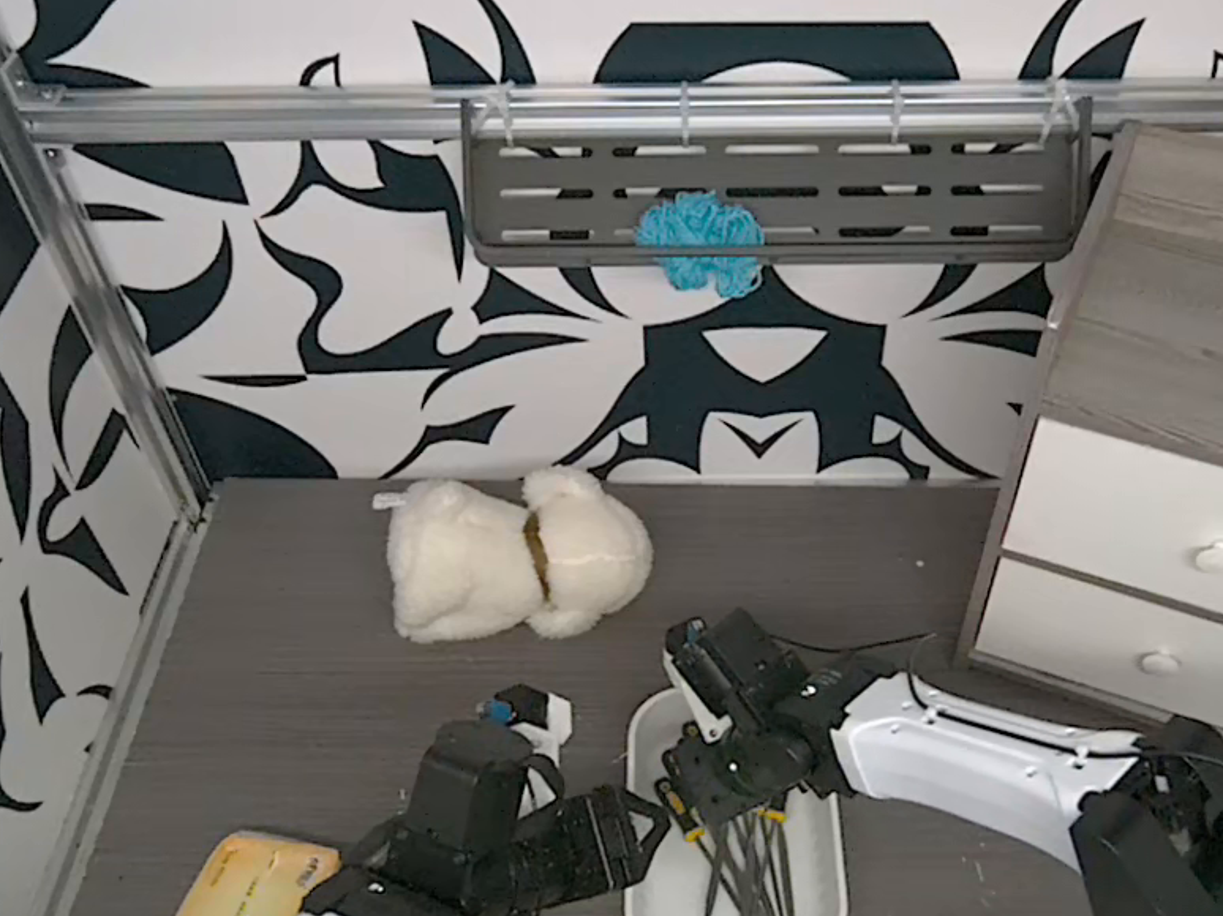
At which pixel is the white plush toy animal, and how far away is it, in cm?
(465, 563), 101.0 cm
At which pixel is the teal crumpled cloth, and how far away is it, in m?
(686, 218), 0.923 m
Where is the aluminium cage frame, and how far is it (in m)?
(40, 112), 0.926 m
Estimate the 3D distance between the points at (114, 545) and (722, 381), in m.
0.591
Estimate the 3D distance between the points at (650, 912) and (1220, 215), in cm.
71.1
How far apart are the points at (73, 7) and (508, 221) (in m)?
0.349
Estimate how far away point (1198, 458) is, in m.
0.820
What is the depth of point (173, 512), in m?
1.254
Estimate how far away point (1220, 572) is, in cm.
85.8
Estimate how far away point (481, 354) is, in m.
1.145
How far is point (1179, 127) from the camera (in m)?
0.941
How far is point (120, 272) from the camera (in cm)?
105.9
